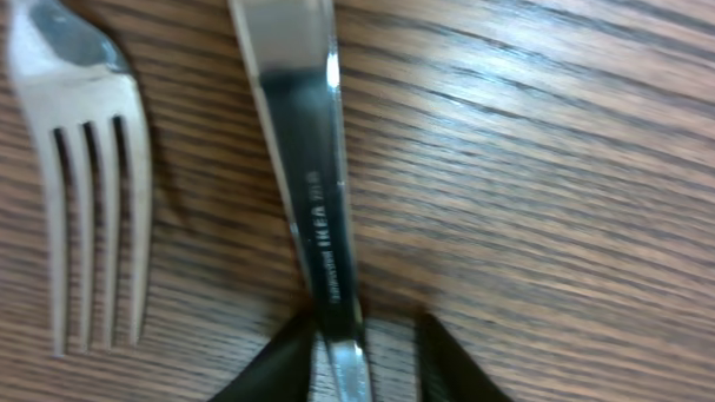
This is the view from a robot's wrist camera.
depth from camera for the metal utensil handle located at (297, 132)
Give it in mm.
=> approximately 81 millimeters
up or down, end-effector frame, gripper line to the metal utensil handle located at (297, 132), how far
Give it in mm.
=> up by 48 millimeters
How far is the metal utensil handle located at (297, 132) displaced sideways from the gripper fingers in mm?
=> left by 14 millimeters
